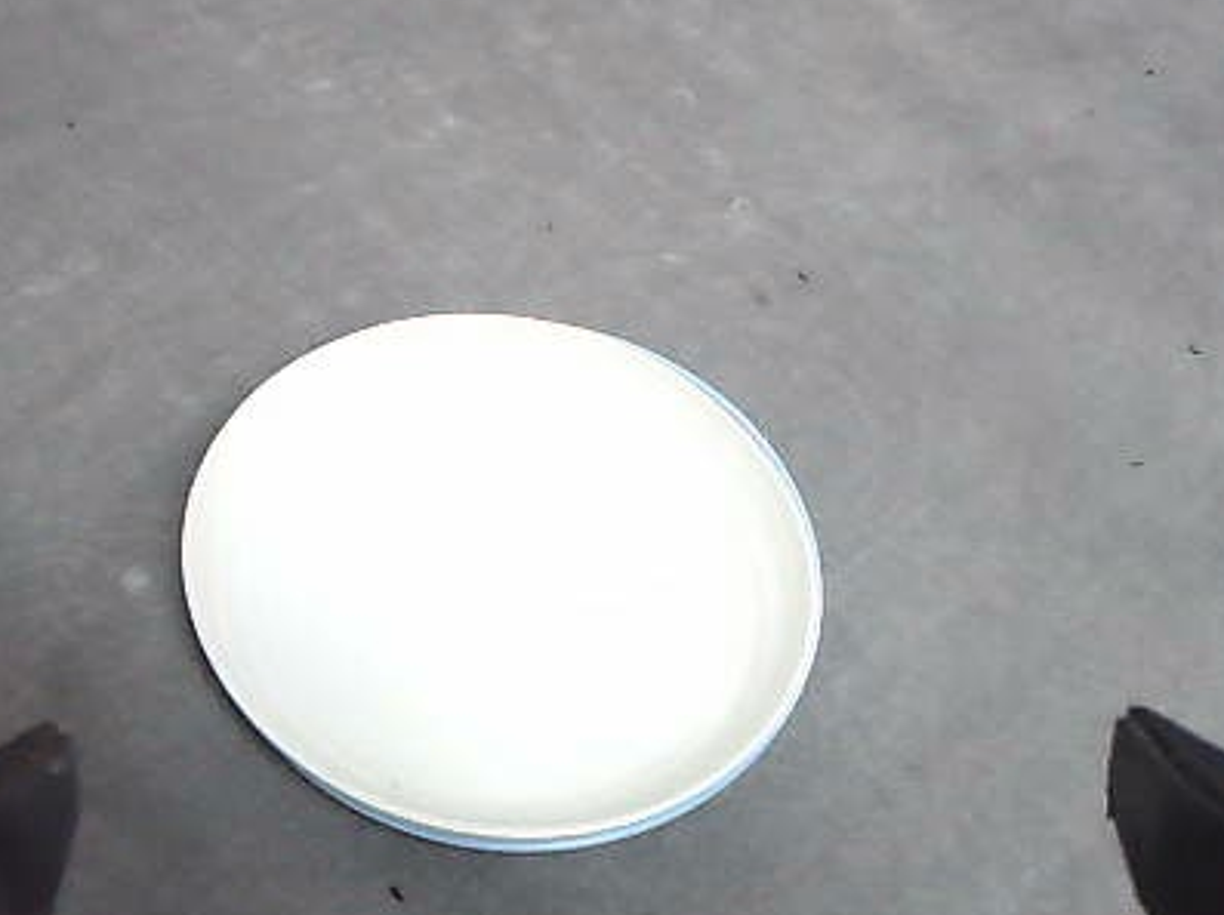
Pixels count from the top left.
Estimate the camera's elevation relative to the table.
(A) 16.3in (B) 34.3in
A
